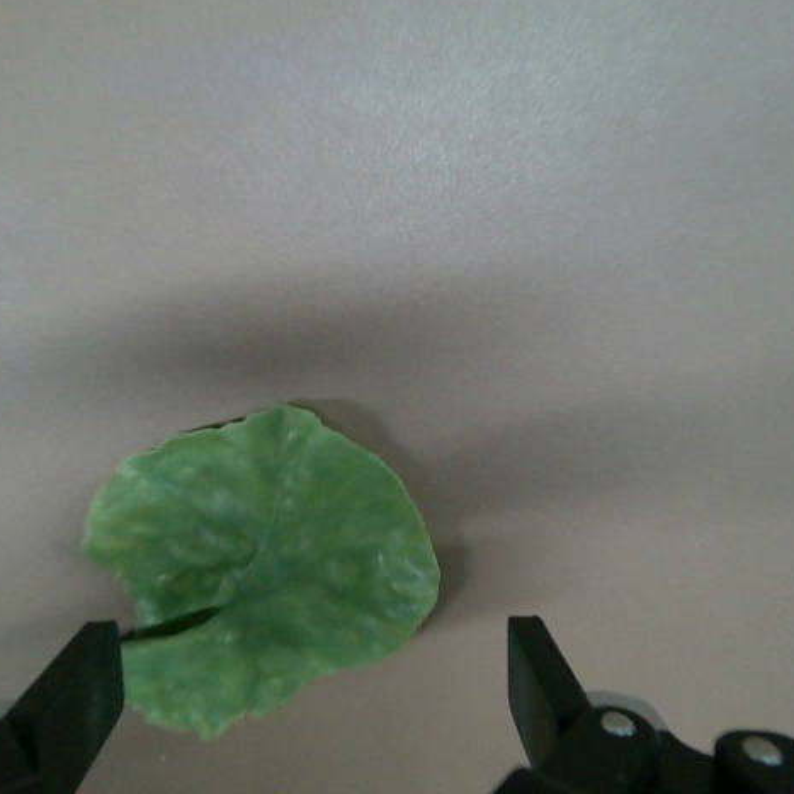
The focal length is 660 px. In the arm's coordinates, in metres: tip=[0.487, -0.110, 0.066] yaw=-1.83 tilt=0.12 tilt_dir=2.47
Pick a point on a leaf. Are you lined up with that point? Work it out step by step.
Leaf: at (266, 526)
Going straight down, the gripper lands at: (335, 520)
Gap right in the image ~ -0.024 m
Gap up in the image ~ -0.003 m
Image right, in the arm's axes = (cos(yaw), sin(yaw)) = (cos(-1.83), sin(-1.83)) = (-0.256, -0.967)
Image up, in the arm's axes = (-sin(yaw), cos(yaw)) = (0.967, -0.256)
Move = gap right * image right + gap up * image up = -0.024 * (-0.256, -0.967) + (-0.003) * (0.967, -0.256) = (0.003, 0.024) m
New position = tip + move = (0.487, -0.110) + (0.003, 0.024) = (0.490, -0.086) m
Length of the move = sqrt(0.003**2 + 0.024**2) = 0.024 m
Lined up (within 0.02 m)? 0.024 >= 0.02, so no
